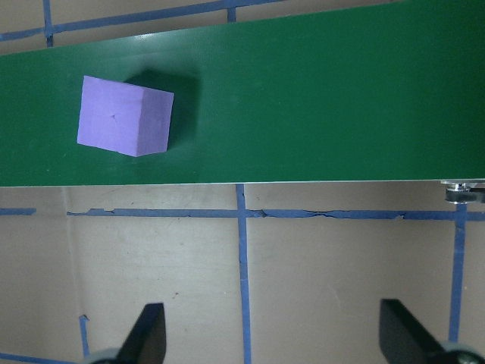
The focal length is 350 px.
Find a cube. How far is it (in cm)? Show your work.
Location: (125, 115)
Edge pixels: (81, 110), (169, 127)
Size in the image = sqrt((169 - 81)**2 + (127 - 110)**2) = 90 px
Real size ~ 8.0 cm
Distance from the camera = focal length * real size / size in the image = 350 * 8.0 / 90 = 31.1 cm
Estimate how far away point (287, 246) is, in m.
0.422
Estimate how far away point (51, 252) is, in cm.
50.8
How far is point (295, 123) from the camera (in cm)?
32.5
